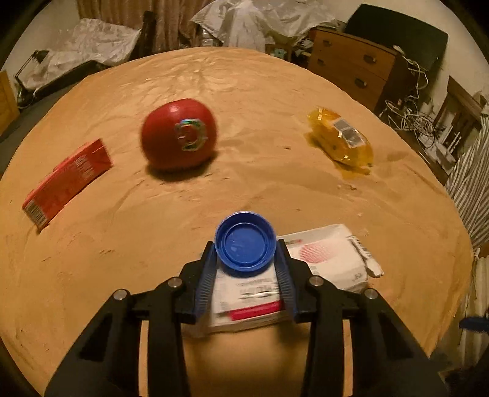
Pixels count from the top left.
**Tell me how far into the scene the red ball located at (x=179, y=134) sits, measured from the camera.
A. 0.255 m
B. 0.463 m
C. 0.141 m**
C

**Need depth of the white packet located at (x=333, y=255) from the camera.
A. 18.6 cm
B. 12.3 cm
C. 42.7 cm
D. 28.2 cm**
B

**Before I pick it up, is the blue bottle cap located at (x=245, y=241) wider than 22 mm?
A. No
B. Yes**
B

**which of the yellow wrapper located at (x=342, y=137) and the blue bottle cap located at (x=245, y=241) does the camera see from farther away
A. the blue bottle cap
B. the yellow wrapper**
B

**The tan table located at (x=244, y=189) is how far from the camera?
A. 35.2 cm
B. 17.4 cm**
B

